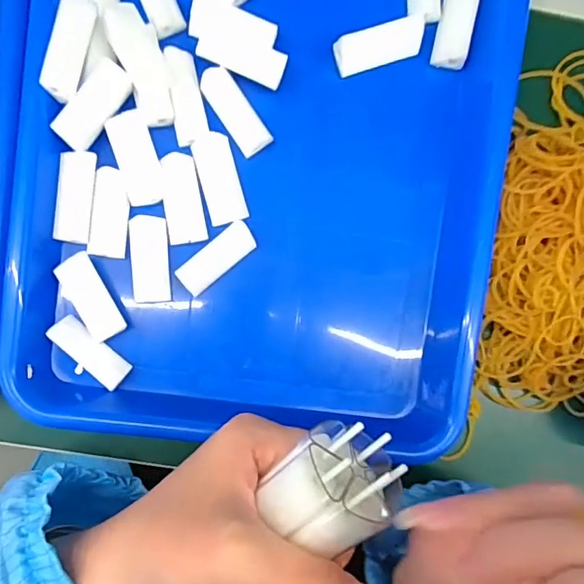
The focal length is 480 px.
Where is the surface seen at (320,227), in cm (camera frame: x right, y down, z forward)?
(1.3, -3.4, 28.7)

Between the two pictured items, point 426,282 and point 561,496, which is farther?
point 426,282

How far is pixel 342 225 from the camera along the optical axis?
29.1 centimetres

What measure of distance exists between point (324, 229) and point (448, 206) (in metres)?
0.07

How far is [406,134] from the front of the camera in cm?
30.0

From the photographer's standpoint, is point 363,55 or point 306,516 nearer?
point 306,516

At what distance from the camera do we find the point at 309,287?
0.920ft

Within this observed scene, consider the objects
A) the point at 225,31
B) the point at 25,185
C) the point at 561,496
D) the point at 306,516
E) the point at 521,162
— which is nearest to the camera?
the point at 561,496

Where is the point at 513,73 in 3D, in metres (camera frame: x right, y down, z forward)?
(0.111, -0.109, 0.284)

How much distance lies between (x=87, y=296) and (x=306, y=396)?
136 millimetres

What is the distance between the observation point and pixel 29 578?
0.17m

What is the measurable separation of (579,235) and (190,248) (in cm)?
20.8

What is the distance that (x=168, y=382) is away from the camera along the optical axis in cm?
26.5

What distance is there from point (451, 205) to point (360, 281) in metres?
0.06

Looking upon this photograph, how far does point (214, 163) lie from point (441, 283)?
0.475ft

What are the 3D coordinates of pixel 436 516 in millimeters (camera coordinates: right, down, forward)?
(41, 67, 139)

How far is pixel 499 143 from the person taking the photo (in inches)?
11.00

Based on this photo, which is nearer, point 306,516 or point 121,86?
point 306,516

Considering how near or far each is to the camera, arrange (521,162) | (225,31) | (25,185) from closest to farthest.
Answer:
1. (25,185)
2. (225,31)
3. (521,162)

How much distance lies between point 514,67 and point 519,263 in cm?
10.1

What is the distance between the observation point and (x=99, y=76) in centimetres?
25.0

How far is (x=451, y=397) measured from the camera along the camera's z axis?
0.27 meters

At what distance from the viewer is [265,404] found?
27.7 centimetres
